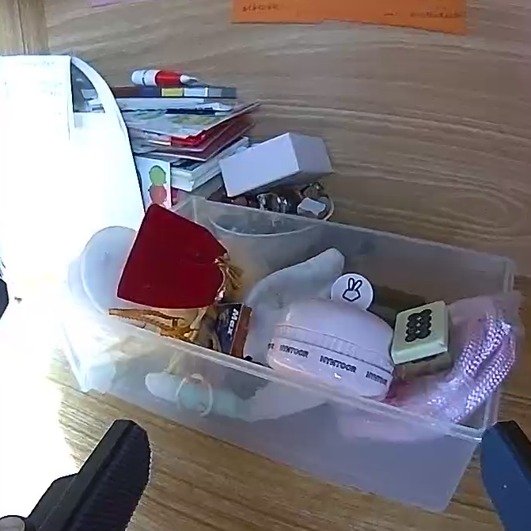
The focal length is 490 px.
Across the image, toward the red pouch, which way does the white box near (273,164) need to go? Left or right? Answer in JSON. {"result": "left"}
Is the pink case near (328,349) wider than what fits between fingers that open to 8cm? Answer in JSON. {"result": false}
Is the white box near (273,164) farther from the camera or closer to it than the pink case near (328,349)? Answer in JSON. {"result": "farther"}
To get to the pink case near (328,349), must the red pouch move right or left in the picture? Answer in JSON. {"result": "right"}
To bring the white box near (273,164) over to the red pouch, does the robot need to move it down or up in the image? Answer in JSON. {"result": "down"}
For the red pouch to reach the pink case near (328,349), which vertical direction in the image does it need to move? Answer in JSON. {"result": "down"}
